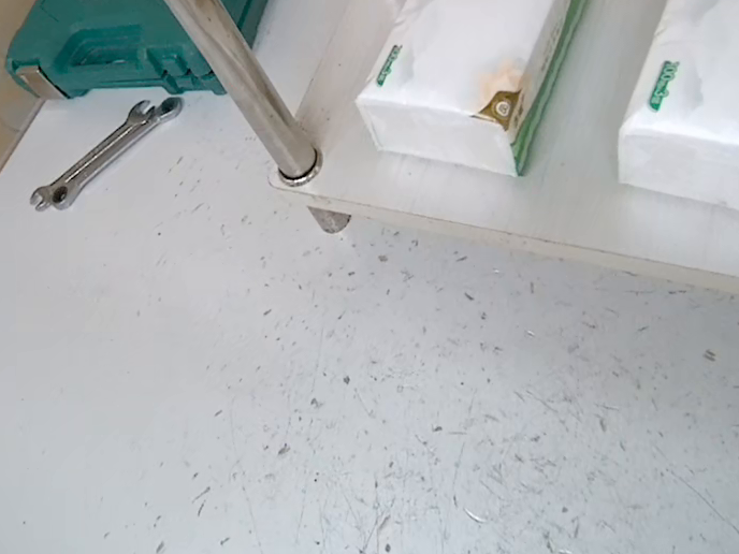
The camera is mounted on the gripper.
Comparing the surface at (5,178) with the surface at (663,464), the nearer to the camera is the surface at (663,464).
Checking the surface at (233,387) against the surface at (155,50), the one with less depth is the surface at (233,387).
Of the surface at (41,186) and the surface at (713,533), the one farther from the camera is the surface at (41,186).
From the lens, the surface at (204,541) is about 0.443 m away.
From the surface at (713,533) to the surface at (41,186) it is 0.564 m.
